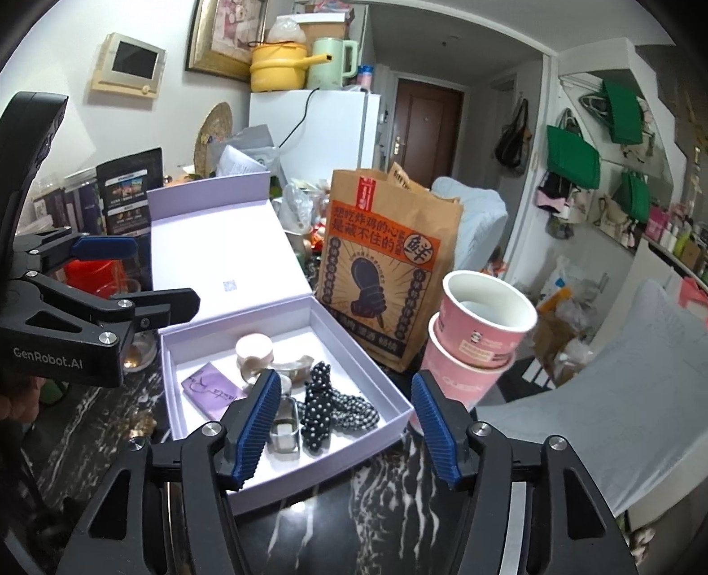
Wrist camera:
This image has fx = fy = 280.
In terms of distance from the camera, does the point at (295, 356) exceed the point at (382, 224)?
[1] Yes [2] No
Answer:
1
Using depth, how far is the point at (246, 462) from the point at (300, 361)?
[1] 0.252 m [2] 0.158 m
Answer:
1
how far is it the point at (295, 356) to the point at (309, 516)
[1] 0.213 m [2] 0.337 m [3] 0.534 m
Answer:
1
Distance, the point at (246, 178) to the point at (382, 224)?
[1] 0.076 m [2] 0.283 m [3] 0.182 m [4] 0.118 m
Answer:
2
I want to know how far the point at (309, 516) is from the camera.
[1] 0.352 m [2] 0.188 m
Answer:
2
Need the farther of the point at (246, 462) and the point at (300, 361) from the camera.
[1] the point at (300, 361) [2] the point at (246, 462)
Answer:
1
